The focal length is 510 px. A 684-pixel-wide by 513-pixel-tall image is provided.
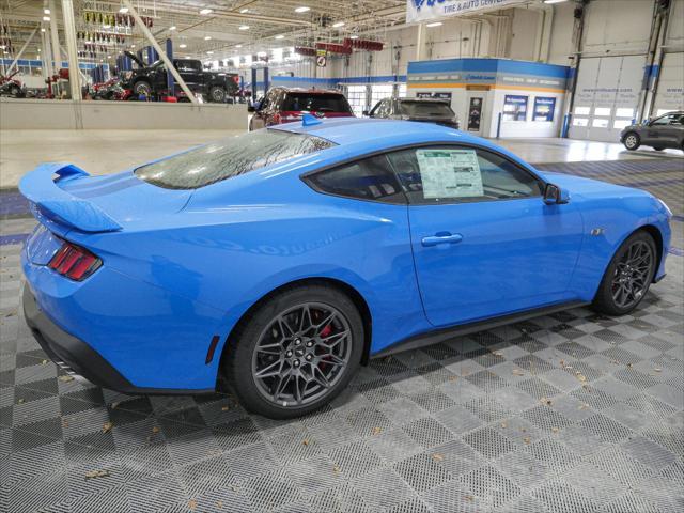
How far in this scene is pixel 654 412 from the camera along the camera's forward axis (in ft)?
8.34

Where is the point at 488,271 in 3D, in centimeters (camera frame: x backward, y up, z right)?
(-272, -8, 78)

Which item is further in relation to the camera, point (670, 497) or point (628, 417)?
point (628, 417)

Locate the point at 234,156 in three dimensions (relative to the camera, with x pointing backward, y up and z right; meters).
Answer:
(-2.66, 0.52, -0.56)

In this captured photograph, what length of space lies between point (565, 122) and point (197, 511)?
28.1m

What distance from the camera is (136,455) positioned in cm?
210

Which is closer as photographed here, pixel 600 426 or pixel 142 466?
pixel 142 466

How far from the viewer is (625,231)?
335cm

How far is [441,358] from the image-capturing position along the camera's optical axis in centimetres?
302

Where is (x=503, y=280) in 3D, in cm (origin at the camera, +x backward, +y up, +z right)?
(-281, -13, 89)

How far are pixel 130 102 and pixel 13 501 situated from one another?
57.2 ft

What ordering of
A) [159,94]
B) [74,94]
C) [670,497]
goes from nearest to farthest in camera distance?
1. [670,497]
2. [74,94]
3. [159,94]

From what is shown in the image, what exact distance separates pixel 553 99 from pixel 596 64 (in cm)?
243

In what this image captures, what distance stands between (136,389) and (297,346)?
680 millimetres

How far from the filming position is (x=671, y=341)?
3.33 m

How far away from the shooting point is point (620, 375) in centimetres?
289

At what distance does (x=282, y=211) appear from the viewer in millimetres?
2170

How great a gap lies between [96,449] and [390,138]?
1921 mm

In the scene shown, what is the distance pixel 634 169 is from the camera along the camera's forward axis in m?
13.2

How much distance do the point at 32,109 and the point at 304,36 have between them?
2644cm

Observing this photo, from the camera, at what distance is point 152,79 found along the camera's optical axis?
793 inches

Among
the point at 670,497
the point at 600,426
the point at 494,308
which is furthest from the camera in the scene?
the point at 494,308
